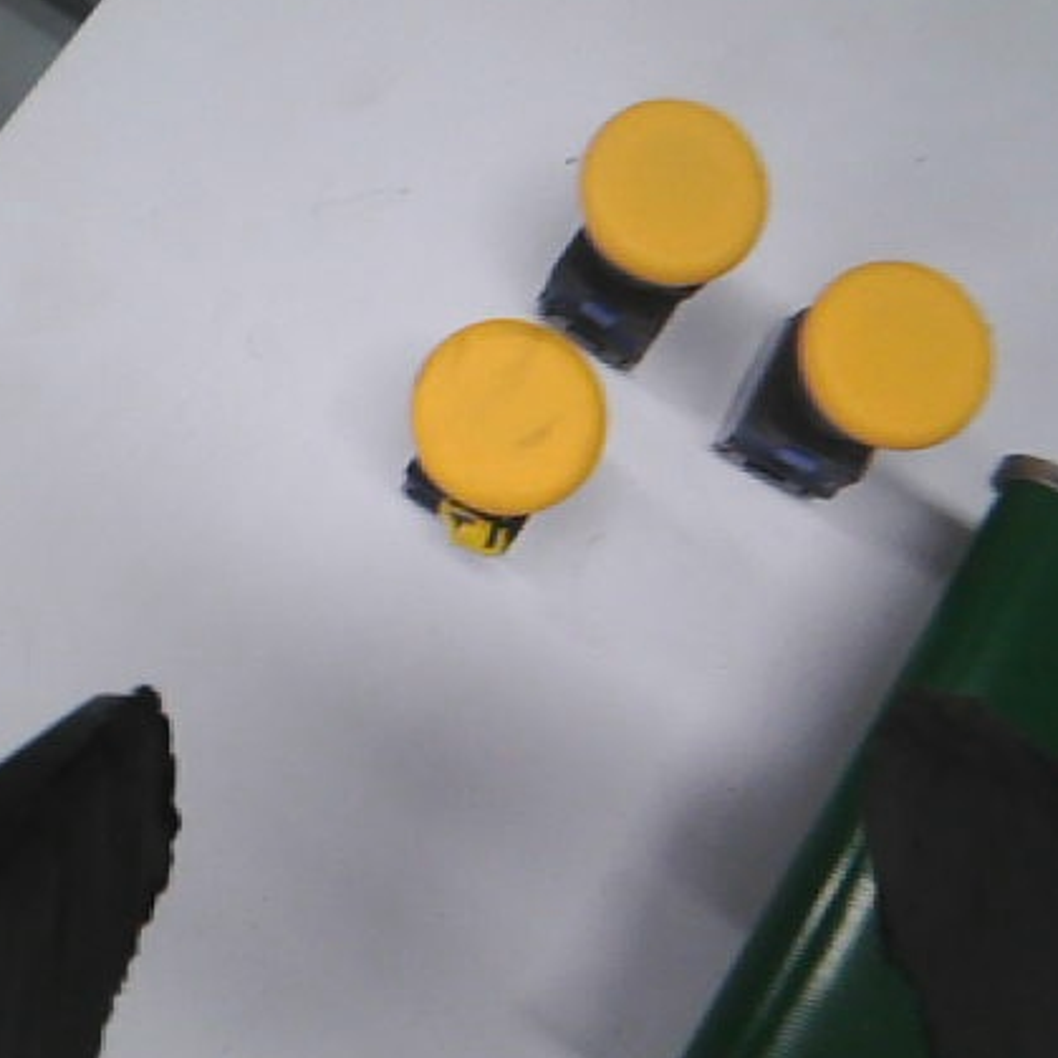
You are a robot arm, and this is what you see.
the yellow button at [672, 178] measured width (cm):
3.6
